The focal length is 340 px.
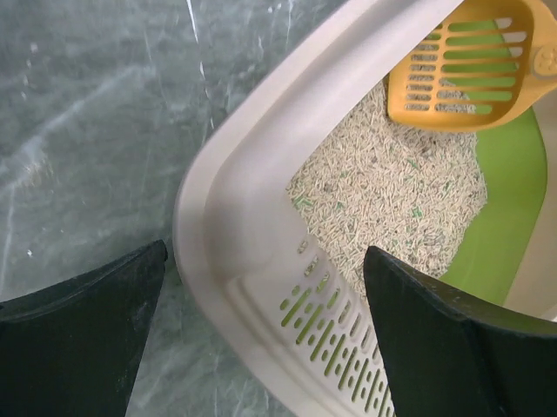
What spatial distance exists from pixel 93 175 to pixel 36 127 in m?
0.040

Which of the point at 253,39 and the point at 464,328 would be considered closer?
the point at 464,328

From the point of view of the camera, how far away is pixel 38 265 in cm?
19.5

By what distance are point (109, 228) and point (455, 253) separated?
1.085 feet

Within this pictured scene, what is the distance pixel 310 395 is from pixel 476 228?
293mm

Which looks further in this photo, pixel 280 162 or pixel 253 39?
pixel 253 39

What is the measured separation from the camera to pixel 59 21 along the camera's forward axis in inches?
7.99

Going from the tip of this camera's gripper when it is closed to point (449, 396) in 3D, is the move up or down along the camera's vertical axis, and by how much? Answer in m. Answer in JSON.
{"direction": "down", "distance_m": 0.024}

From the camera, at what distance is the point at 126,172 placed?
0.220 m

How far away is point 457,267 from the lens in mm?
353

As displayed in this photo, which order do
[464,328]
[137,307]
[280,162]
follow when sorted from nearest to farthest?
[464,328], [137,307], [280,162]

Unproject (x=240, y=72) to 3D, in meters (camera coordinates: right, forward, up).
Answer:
(-0.028, 0.263, 0.107)

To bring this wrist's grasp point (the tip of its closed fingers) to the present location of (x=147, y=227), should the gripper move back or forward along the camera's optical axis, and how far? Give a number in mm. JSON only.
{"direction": "forward", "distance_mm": 77}

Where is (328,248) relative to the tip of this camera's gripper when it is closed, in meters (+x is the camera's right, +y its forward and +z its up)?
(0.049, 0.141, -0.014)

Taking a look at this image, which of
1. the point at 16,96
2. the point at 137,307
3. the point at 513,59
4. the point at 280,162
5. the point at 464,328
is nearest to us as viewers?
the point at 464,328

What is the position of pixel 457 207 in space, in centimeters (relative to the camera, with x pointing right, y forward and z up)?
(19.6, 36.9, 0.4)

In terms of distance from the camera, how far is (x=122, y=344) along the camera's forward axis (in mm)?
109

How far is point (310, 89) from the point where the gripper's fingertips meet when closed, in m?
0.081

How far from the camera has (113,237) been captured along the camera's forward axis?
0.215 metres

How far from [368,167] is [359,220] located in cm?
4.9

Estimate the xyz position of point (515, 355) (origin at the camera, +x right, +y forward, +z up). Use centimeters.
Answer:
(3.8, 5.4, -2.3)

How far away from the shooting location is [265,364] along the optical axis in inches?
6.55

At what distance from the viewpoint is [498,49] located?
10.02 inches

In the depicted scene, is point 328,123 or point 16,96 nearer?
point 328,123

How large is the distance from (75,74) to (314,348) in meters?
0.215

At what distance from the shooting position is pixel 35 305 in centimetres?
8.0

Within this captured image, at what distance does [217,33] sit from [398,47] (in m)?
0.146
